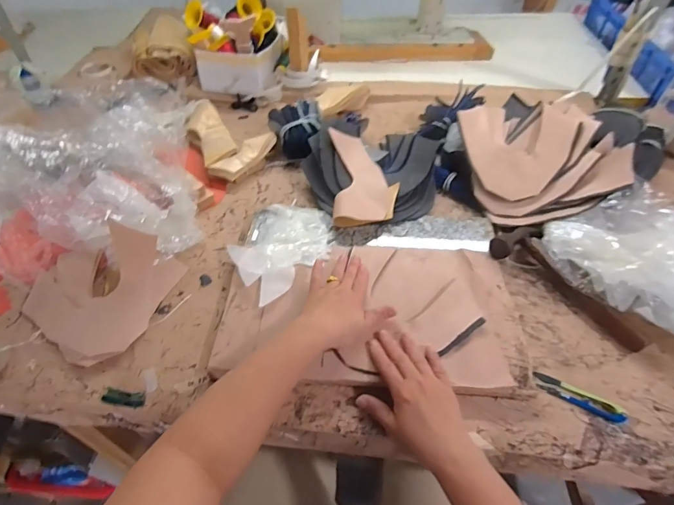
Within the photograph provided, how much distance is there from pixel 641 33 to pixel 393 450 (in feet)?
2.95

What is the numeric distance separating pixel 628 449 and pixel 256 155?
697mm

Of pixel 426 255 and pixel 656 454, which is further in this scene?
pixel 426 255

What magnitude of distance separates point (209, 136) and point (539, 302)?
25.77 inches

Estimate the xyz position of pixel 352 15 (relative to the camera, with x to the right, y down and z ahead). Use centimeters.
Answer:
(4.8, -74.3, 123.1)

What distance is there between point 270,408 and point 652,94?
107.8 centimetres

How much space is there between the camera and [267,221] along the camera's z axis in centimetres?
65.3

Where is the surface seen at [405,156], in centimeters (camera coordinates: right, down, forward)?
(12.3, -17.5, 72.3)

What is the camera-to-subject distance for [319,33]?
106.3cm

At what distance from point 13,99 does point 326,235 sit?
81.6cm

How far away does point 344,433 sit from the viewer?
1.507ft

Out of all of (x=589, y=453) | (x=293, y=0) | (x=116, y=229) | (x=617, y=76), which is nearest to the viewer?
(x=589, y=453)

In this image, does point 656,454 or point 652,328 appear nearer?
point 656,454

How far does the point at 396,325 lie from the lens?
0.51 metres

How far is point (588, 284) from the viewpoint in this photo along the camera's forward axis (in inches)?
21.88

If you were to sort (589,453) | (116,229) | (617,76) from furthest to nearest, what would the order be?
1. (617,76)
2. (116,229)
3. (589,453)

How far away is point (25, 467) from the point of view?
830mm

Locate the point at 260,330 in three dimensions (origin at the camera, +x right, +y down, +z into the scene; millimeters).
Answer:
(-104, 105, 523)

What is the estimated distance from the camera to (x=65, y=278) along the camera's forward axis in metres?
0.57

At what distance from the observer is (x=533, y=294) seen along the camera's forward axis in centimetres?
58.5

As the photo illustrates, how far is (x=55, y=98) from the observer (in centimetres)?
91.0

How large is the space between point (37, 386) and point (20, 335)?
8.9 cm
